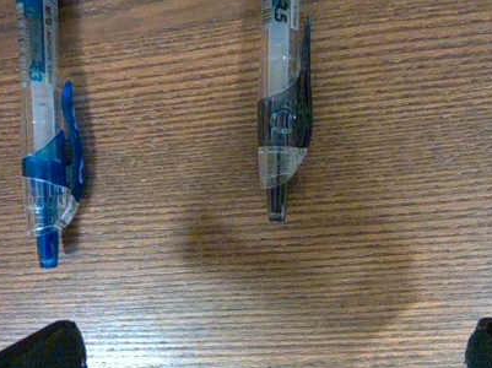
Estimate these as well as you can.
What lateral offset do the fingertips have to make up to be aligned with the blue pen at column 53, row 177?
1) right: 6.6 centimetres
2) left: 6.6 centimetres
2) left: 6.6 centimetres
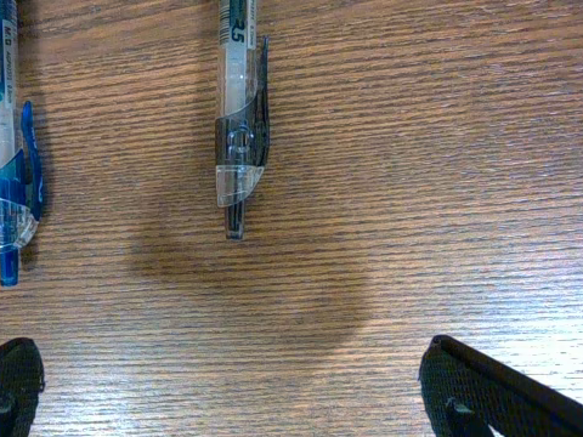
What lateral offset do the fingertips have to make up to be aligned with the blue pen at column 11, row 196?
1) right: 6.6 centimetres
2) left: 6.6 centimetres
2) left: 6.6 centimetres
